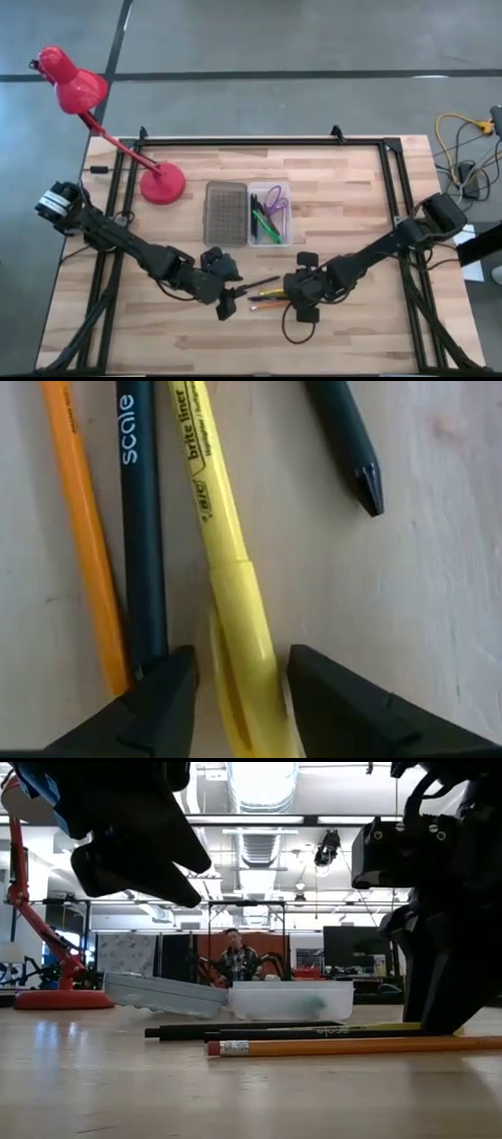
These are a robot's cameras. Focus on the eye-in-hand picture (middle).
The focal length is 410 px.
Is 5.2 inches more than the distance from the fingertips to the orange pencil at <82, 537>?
Yes.
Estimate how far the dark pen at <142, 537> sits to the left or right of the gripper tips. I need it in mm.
Left by 26 millimeters.
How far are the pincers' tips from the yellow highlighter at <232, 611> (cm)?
Around 2.9 centimeters.
